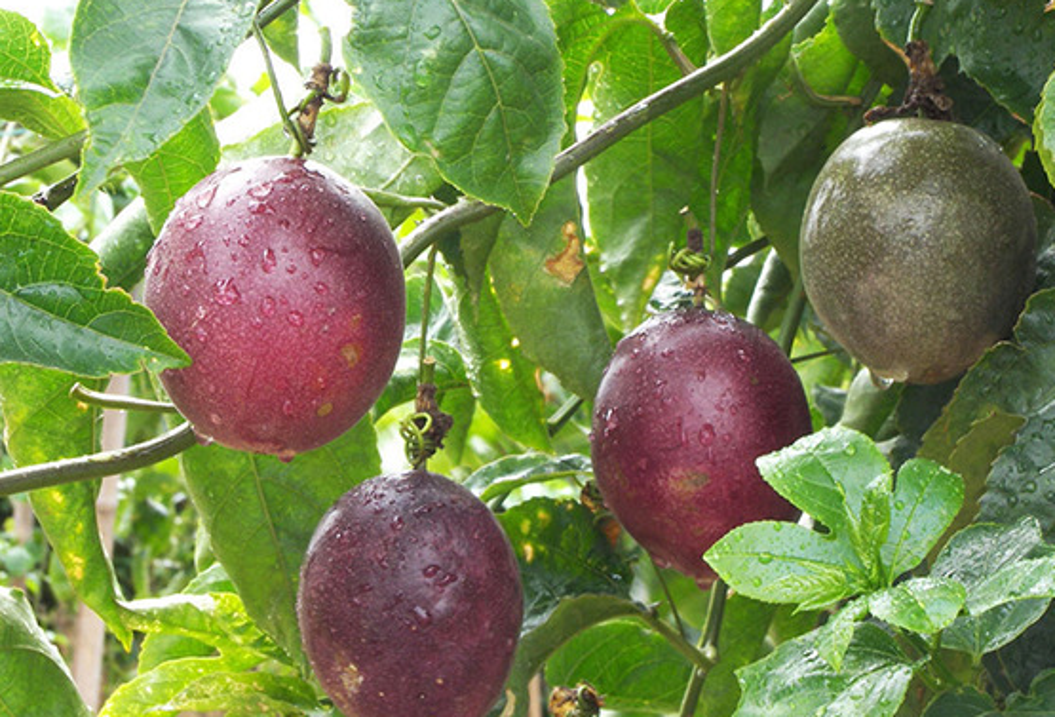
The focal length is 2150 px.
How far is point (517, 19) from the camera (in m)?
0.424
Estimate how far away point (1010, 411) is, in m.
0.468
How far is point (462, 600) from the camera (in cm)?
46.5
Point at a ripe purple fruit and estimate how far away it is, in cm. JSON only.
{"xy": [278, 303], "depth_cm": 42.5}
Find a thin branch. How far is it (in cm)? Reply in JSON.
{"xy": [118, 402], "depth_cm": 49.5}
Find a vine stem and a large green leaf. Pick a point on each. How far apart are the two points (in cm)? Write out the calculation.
Vine stem: at (706, 647), depth ≈ 56.3 cm
Large green leaf: at (641, 168), depth ≈ 57.0 cm
Offset in the image plane ≈ 12.7 cm
Depth offset = 57.0 − 56.3 = 0.7 cm
Straight-line distance = √(offset in the image plane² + depth offset²) = √(12.7² + 0.7²) = 12.7 cm
